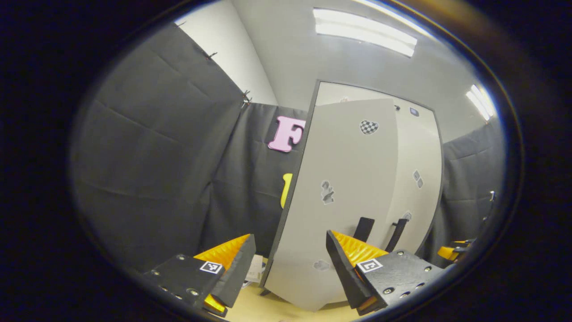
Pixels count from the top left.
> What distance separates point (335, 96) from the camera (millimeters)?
491 mm
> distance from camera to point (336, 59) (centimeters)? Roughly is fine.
133 cm
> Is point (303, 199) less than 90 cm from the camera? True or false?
true
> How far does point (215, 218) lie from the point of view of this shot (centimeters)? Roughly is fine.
94 cm
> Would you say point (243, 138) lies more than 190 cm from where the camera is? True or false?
false
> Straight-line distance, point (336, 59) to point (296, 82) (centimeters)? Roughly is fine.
87 cm
